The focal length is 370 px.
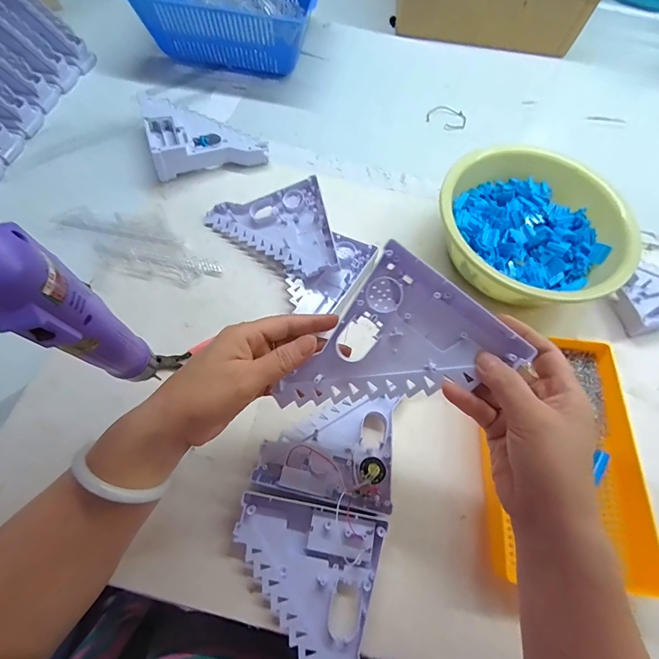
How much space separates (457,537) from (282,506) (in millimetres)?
174

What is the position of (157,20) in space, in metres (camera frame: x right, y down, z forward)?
(-0.261, -0.468, 0.565)

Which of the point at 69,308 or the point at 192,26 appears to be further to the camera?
the point at 192,26

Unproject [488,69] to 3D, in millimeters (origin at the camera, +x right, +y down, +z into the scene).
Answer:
(300, -491, 705)

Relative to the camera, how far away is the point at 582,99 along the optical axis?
678mm

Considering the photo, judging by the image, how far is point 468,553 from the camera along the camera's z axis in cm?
35.8

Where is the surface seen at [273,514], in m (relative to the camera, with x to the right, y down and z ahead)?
(-0.053, 0.176, 0.356)

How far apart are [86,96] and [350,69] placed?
0.45 metres

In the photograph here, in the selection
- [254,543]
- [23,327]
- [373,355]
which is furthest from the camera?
[254,543]

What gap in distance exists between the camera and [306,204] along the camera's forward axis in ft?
1.61

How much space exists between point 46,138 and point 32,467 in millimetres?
480

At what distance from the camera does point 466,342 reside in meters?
0.29

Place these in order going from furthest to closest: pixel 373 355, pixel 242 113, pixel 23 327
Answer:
pixel 242 113
pixel 373 355
pixel 23 327

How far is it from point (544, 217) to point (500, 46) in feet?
1.50

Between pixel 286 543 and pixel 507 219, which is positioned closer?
pixel 286 543

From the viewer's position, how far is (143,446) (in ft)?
0.85

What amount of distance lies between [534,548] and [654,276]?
0.44 m

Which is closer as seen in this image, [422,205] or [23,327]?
[23,327]

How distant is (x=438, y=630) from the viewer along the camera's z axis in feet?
1.10

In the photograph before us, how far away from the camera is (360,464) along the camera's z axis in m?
0.38

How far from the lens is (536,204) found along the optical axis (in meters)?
0.51

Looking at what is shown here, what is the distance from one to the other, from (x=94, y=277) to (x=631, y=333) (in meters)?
0.67

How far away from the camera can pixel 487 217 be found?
1.617ft
